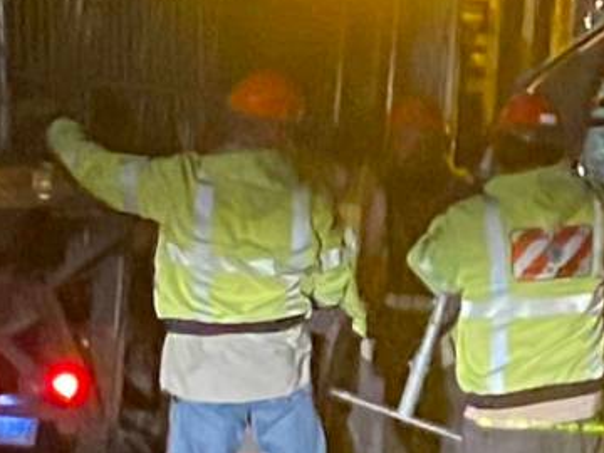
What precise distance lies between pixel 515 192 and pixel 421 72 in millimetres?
3412

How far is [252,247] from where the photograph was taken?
27.0 feet

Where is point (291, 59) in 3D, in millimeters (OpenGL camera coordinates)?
(-45, 686, -10762)

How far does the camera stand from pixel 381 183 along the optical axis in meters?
9.82

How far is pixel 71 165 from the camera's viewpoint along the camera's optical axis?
27.0ft

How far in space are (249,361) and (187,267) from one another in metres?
0.36

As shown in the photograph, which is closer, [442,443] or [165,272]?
[165,272]

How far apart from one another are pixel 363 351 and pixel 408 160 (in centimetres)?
76

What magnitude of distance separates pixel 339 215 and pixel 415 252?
0.37 m

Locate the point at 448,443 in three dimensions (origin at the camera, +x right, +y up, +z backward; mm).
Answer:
(544, -805, -9702)

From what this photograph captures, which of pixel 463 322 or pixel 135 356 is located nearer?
pixel 463 322

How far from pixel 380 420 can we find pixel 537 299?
172cm

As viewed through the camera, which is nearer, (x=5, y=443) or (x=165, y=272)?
(x=165, y=272)

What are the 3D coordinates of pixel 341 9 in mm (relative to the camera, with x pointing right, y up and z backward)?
(169, 931, -11218)

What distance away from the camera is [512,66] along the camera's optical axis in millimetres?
12168

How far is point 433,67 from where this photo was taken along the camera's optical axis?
37.9 ft

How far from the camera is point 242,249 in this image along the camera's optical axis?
822cm

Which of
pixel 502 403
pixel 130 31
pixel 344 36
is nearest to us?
pixel 502 403

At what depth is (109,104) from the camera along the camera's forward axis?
31.2 ft

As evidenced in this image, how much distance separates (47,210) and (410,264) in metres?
1.43

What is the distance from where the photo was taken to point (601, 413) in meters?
8.26

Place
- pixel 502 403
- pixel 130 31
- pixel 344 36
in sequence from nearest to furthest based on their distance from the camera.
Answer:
pixel 502 403
pixel 130 31
pixel 344 36

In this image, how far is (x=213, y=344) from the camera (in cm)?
822
